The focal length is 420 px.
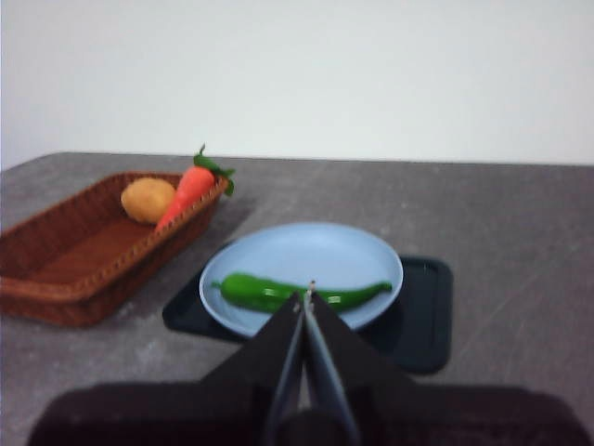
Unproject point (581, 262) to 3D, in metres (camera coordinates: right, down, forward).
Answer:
(0.293, 0.043, 0.444)

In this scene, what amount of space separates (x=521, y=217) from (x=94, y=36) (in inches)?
32.34

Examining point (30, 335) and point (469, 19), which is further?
point (469, 19)

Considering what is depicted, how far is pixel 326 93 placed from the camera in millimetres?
747

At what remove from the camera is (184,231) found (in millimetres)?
502

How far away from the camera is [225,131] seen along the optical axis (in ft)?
2.752

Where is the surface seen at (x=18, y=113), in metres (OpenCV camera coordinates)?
(-0.645, -0.243, 0.945)

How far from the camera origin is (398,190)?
2.132 feet

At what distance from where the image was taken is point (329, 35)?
701 millimetres

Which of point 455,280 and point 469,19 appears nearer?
point 455,280

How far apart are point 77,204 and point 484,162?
63.8 centimetres

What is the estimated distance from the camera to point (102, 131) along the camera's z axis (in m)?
0.919

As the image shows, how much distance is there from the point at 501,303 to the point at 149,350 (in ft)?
1.070

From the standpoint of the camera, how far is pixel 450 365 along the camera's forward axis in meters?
0.334

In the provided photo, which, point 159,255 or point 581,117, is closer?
point 159,255

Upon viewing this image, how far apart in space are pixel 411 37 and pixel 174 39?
1.399ft

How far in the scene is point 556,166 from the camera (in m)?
0.681
